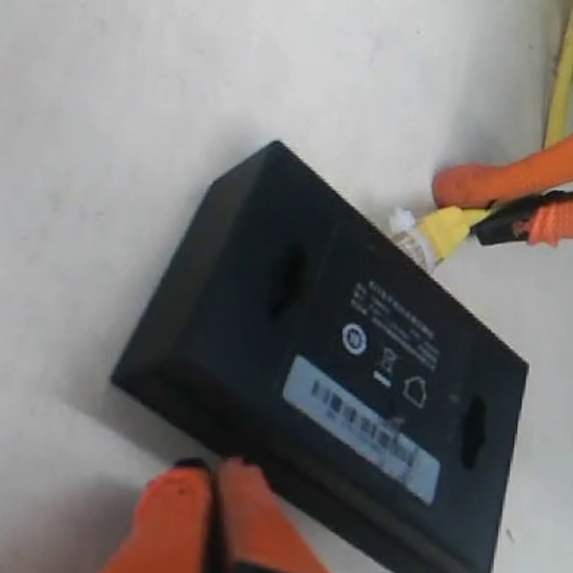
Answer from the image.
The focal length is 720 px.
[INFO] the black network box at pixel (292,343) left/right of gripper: right
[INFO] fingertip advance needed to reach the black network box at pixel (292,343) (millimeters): 15
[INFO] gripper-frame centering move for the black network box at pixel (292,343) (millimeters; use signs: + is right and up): 13, 24
